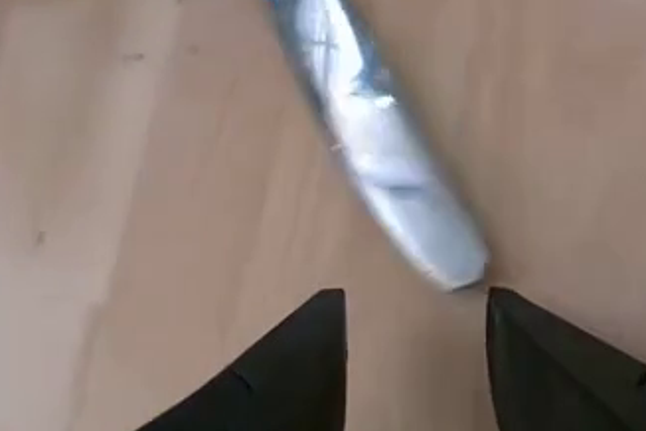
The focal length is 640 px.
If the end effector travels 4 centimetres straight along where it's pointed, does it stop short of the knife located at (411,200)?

no

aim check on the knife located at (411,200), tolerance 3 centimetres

yes

